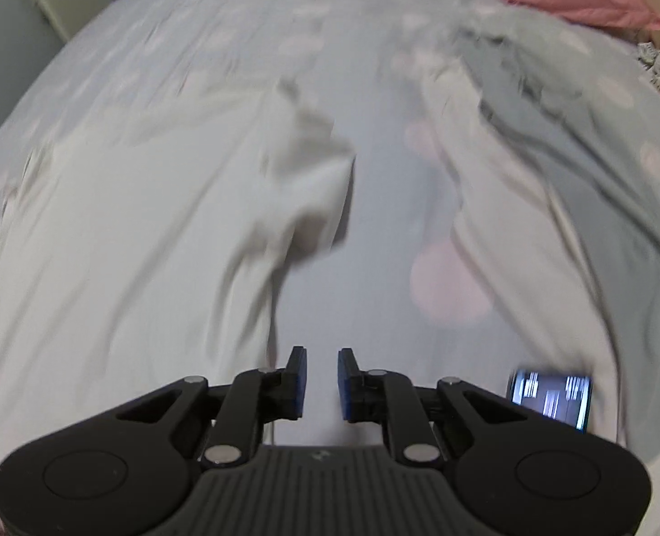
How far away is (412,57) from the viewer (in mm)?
394

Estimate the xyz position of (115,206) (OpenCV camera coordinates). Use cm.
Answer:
(-25.6, -7.6, 34.4)

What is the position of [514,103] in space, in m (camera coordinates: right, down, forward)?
(0.197, -0.177, 0.293)

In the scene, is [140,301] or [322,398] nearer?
[322,398]

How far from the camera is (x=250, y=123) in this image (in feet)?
1.209

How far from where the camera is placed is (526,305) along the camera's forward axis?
9.32 inches

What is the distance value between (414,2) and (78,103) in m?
0.701

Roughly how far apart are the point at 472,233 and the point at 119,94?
60.5 centimetres

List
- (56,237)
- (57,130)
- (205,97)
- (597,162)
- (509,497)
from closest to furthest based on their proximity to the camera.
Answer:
1. (509,497)
2. (597,162)
3. (56,237)
4. (205,97)
5. (57,130)

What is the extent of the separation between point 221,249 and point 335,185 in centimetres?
12.0

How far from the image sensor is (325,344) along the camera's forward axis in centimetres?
25.7

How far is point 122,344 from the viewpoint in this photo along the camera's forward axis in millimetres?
273

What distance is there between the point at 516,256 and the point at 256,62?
43.4 cm

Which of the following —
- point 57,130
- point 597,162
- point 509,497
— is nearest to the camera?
point 509,497

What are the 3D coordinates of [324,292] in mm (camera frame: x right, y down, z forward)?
(-5, 20, 274)

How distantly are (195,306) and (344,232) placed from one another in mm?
147

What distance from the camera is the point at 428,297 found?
0.260 meters

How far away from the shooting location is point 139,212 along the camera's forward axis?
1.098 ft

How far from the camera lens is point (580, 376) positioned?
0.199 metres

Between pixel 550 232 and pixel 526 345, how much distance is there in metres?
0.100

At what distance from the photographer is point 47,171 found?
413 mm

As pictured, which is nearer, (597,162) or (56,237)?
(597,162)

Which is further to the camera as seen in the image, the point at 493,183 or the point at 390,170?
the point at 390,170
